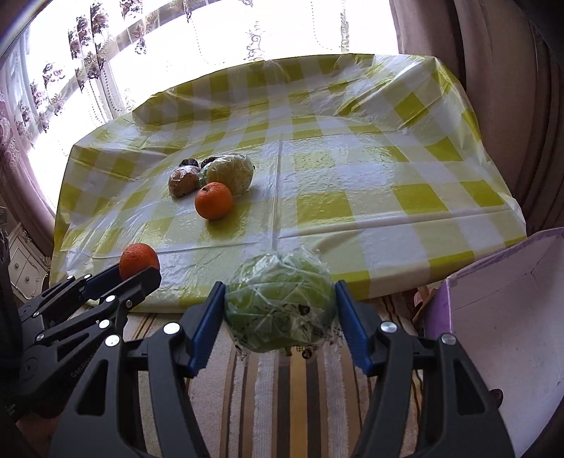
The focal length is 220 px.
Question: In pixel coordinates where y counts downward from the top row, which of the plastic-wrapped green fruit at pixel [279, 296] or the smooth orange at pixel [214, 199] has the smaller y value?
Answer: The smooth orange.

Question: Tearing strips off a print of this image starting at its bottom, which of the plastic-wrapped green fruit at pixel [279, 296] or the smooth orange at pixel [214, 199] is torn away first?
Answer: The plastic-wrapped green fruit.

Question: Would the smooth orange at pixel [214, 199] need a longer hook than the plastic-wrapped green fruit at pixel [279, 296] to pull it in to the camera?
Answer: Yes.

